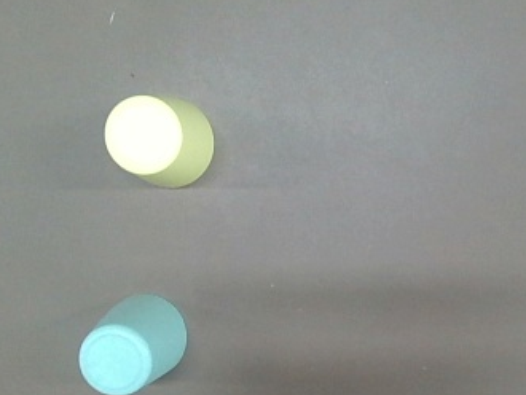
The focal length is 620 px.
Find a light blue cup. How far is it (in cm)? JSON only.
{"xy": [137, 343], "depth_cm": 46.8}
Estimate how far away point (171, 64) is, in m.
0.517
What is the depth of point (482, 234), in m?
0.538
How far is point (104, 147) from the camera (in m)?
0.528
